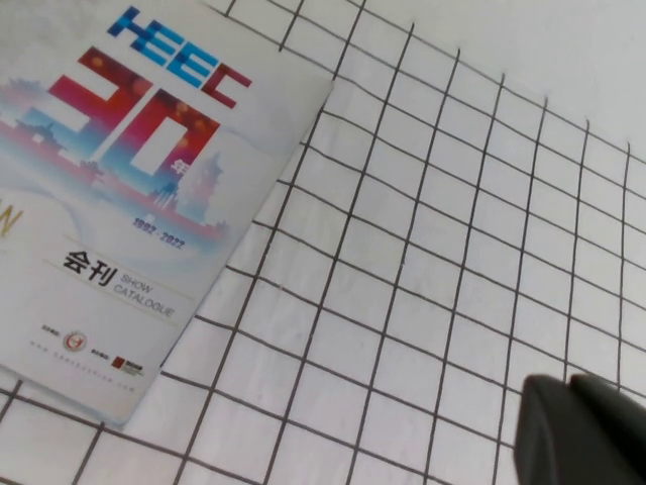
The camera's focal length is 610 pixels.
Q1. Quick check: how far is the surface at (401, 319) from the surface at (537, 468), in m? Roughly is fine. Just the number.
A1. 0.32

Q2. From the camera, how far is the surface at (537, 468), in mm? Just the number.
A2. 105

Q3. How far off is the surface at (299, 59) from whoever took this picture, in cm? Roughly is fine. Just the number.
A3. 49

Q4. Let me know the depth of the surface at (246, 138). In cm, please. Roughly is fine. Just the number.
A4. 44

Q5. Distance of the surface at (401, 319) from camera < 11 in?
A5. nope

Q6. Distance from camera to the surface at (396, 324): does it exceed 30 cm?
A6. yep

